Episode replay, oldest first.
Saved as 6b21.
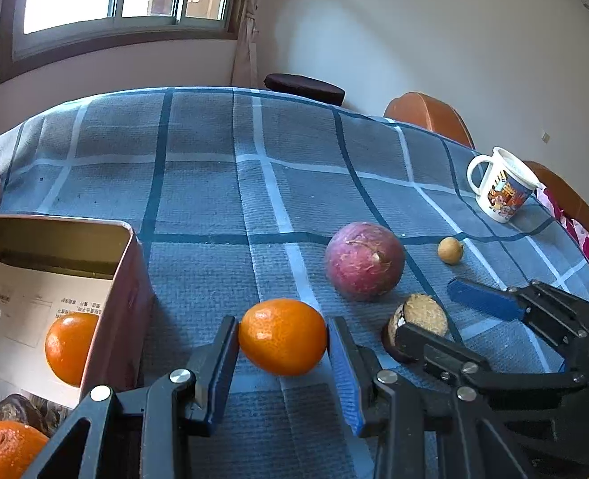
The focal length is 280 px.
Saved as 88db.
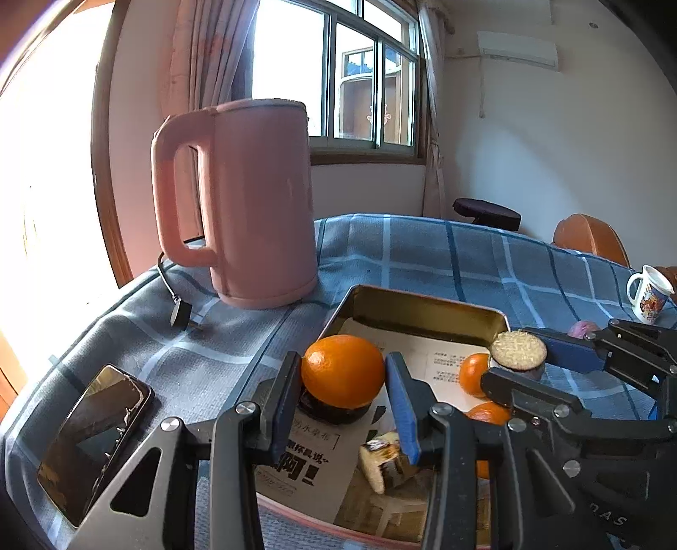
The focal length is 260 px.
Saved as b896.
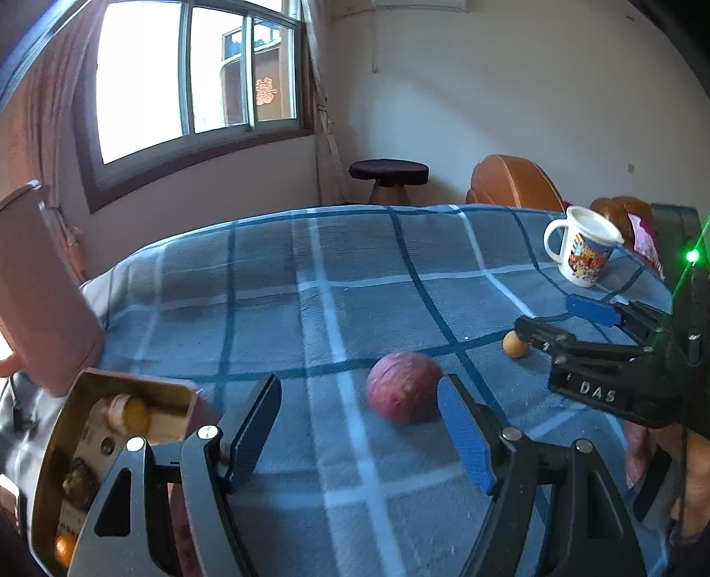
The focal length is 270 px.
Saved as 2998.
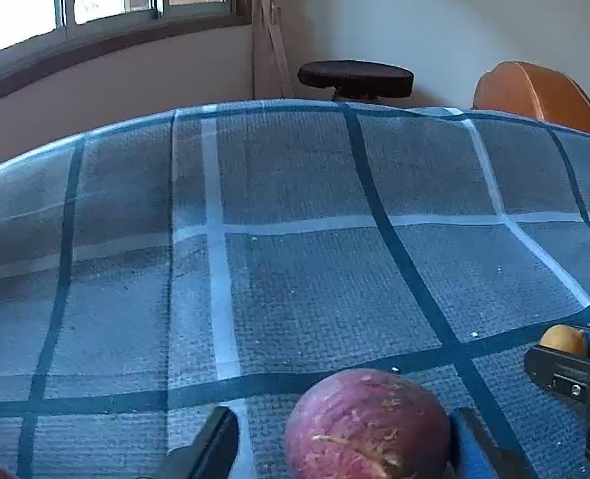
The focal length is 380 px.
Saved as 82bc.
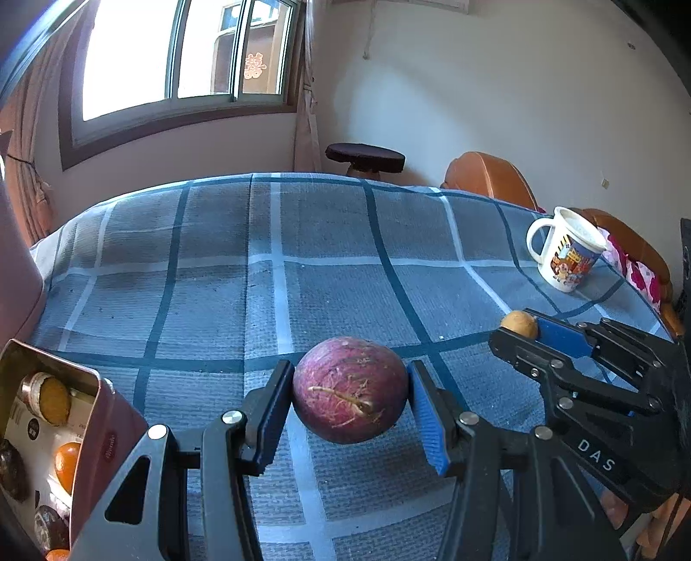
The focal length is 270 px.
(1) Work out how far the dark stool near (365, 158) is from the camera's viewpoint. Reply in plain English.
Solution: About 173.3 cm.
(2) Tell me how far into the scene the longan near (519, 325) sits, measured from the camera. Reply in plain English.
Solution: Somewhere near 13.2 cm.
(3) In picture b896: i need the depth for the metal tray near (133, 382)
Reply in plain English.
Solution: Depth: 14.5 cm.
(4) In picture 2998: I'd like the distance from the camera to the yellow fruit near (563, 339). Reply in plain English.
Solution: That's 13.7 cm.
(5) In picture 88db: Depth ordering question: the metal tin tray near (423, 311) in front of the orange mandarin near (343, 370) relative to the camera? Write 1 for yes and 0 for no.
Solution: 0
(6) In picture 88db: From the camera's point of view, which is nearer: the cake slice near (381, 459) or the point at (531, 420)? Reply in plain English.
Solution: The closer one is the point at (531, 420).
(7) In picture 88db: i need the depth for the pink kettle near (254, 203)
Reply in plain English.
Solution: I'd estimate 23.9 cm.
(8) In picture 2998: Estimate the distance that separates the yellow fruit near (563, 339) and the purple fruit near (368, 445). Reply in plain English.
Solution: Just about 12.1 cm.
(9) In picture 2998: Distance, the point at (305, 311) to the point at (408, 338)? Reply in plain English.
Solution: I get 5.1 cm.
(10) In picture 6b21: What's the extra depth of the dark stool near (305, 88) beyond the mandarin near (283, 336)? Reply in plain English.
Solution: About 165.2 cm further away.
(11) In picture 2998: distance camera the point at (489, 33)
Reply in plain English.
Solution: 181.5 cm.
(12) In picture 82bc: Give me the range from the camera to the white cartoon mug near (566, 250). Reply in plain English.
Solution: 25.9 cm or so.
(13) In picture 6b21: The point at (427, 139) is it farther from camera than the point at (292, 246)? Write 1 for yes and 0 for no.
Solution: 1
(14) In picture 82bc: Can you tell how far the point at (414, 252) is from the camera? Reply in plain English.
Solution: Maybe 28.0 cm.
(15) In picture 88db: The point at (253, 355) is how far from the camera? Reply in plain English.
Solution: 21.5 cm from the camera.
